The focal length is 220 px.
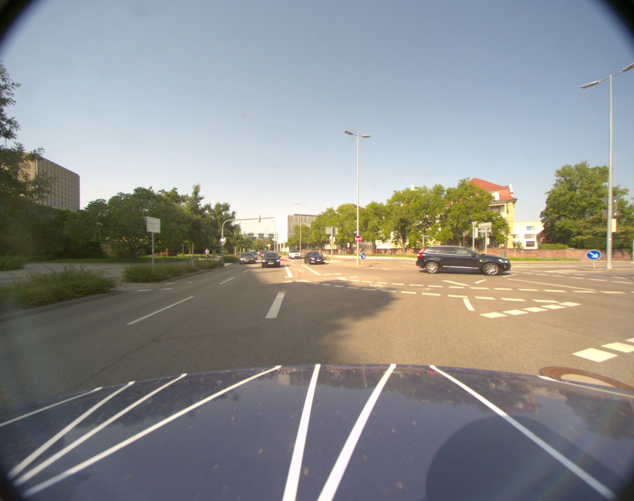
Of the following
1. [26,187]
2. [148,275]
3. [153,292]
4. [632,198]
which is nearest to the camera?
[26,187]

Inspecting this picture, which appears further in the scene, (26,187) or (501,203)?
(501,203)

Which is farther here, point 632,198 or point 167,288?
point 632,198

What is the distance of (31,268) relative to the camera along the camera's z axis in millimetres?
16237

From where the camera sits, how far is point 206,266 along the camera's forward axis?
18351mm

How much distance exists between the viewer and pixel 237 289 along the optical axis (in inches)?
396

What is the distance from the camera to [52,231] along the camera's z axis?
22.9m

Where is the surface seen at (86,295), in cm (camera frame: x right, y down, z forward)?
(-801, 148, 769)

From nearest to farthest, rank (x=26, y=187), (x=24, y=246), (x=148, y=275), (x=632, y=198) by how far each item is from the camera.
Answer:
(x=26, y=187), (x=148, y=275), (x=24, y=246), (x=632, y=198)

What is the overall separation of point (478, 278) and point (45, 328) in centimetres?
1598

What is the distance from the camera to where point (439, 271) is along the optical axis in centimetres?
1276

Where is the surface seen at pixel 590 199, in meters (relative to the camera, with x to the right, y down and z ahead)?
(58.60, -11.46, 47.89)

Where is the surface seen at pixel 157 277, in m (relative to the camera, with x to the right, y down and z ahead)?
(-8.37, 1.25, 11.57)

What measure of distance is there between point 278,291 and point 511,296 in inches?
322

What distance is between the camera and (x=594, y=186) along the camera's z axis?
47830 mm

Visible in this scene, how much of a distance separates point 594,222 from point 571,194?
25.3 feet

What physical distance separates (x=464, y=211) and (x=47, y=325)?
198 feet

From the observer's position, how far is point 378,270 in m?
16.7

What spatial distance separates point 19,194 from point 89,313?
337cm

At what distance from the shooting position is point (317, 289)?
30.9 ft

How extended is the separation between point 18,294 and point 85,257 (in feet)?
92.1

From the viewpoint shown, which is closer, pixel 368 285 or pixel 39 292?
pixel 39 292

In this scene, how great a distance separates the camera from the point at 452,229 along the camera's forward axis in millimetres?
54031
